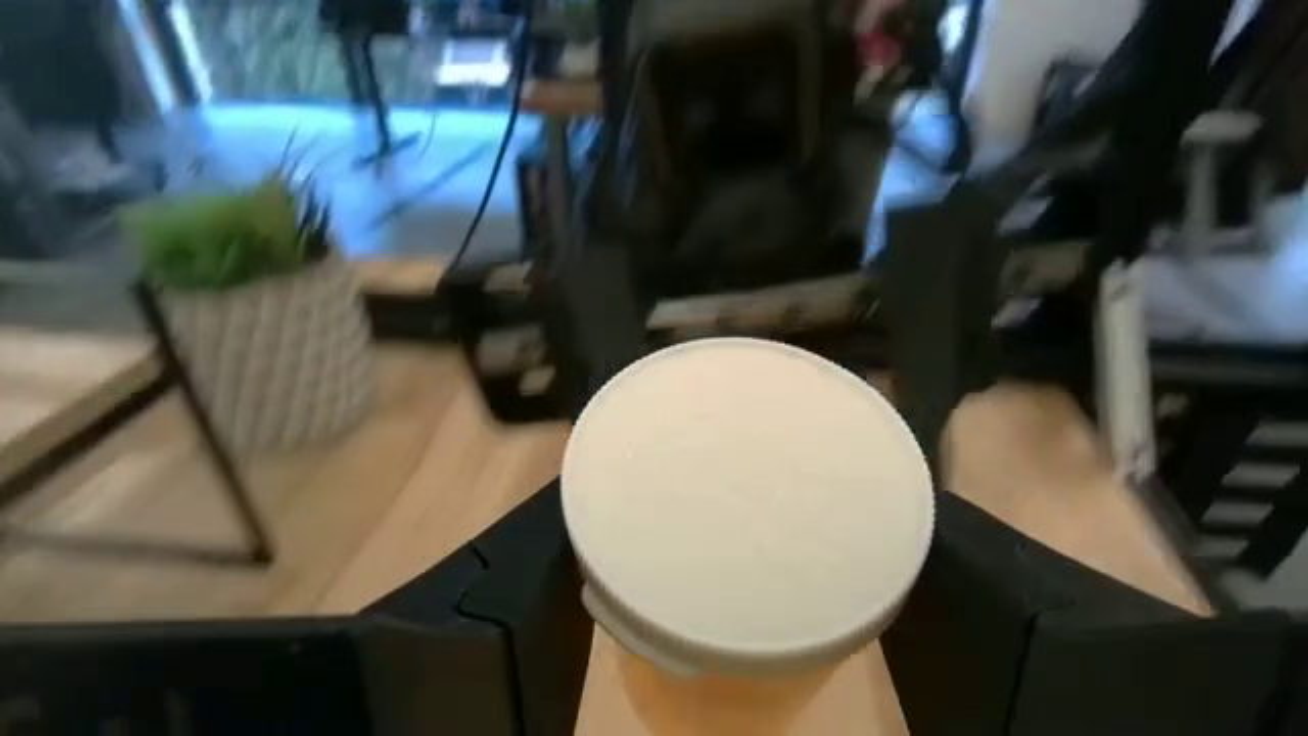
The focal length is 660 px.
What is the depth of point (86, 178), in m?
3.09
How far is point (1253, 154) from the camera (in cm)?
166.5
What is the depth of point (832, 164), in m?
0.18
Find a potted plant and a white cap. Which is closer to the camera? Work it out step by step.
Potted plant: at (248, 272), depth ≈ 41.8 cm
White cap: at (751, 503), depth ≈ 7.8 cm
Comparison: 7.8 < 41.8
Closer: white cap
